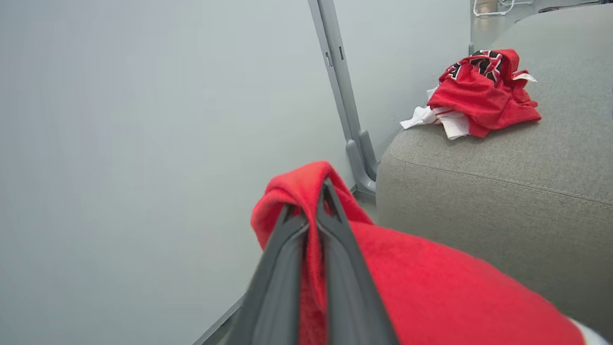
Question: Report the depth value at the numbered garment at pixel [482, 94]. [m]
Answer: 0.382 meters

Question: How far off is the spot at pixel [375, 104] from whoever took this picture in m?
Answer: 0.860 meters

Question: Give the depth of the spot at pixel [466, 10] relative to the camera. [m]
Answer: 1.172 meters

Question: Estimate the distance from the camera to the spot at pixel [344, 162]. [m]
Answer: 0.811 meters

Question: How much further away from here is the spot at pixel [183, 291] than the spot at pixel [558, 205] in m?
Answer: 0.219 meters

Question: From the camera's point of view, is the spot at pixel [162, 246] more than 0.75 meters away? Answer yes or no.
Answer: no

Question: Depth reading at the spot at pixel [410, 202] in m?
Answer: 0.478 meters

